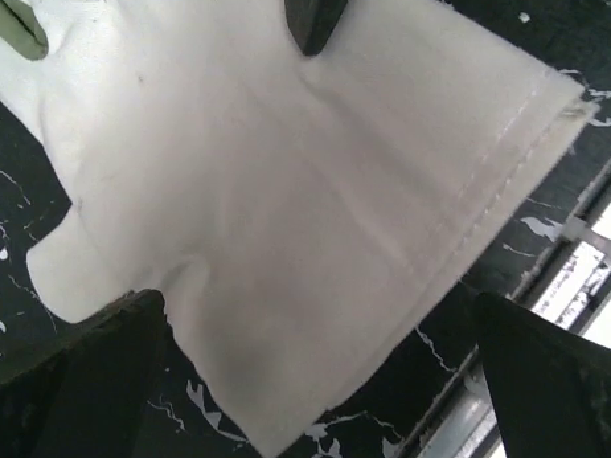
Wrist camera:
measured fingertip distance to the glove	12 cm
